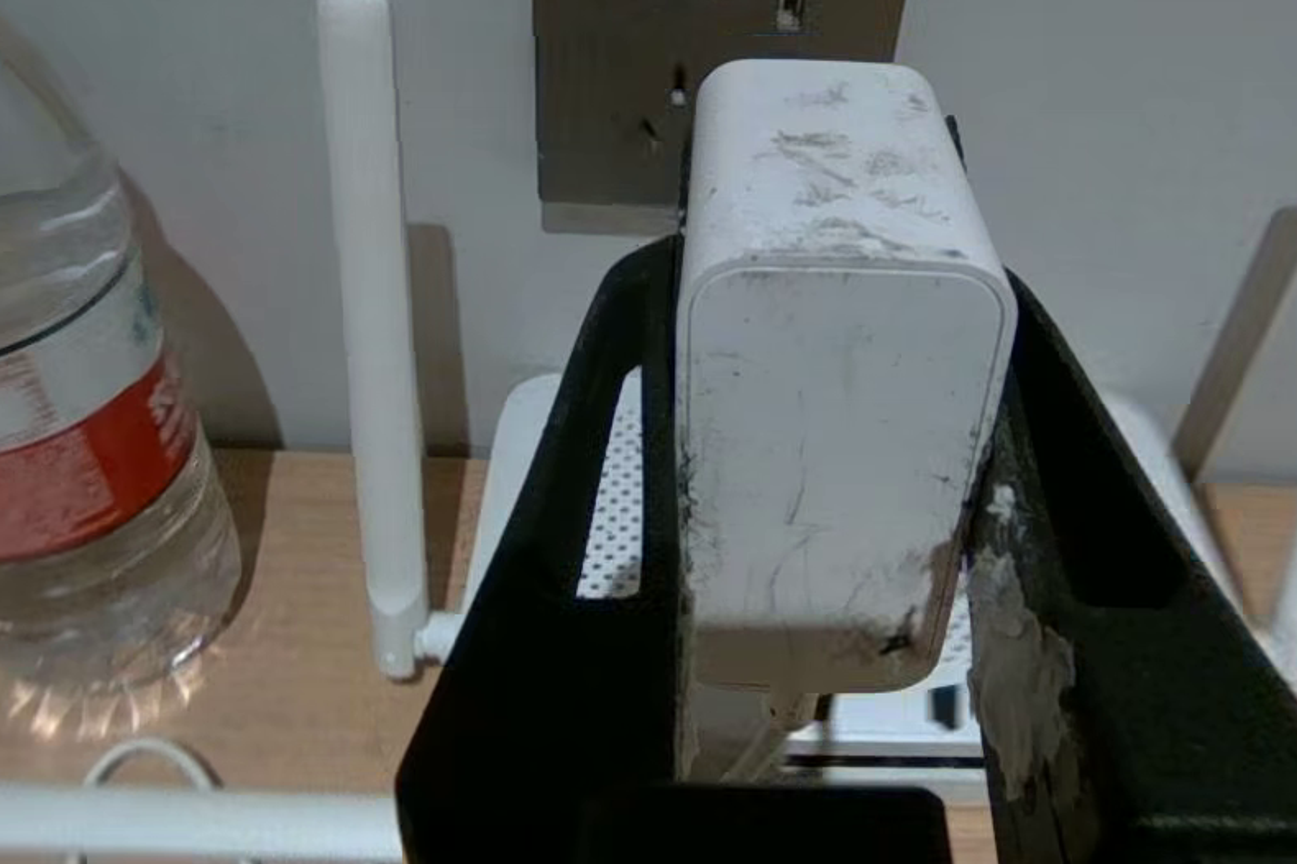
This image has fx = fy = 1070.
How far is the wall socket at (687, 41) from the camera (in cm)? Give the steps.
Physical size ≈ 8.5 cm
Edges: (534, 41), (898, 41)
Apparent size = 898 − 534 = 364 px
Depth = focal length × physical size ÷ apparent size = 1070 × 8.5 ÷ 364 = 25.0 cm
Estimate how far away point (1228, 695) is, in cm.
6.8
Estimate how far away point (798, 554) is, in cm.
10.1
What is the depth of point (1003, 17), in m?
0.26
